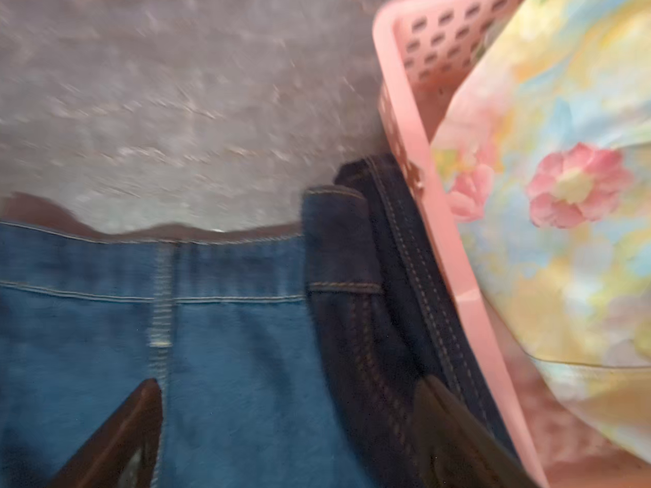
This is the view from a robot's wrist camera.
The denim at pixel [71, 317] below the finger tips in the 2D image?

No.

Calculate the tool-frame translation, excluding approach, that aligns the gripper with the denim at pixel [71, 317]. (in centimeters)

Left by 14.2 cm / down by 7.7 cm.

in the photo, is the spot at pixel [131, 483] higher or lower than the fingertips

Lower.

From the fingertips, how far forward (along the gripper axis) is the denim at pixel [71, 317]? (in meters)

Roughly 0.110 m.

